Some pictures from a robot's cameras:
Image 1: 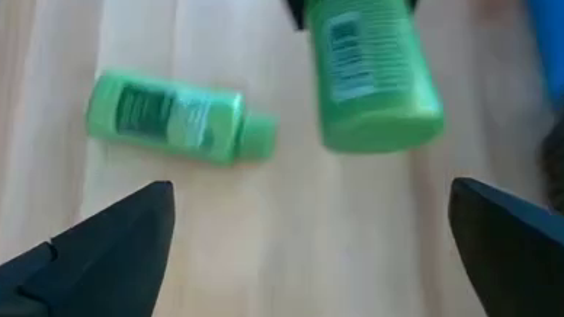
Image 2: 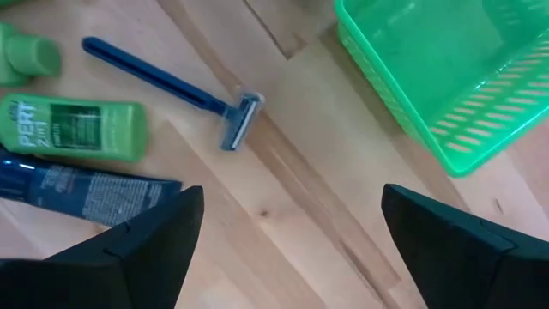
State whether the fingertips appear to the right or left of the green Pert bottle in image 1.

left

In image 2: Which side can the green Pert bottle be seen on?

left

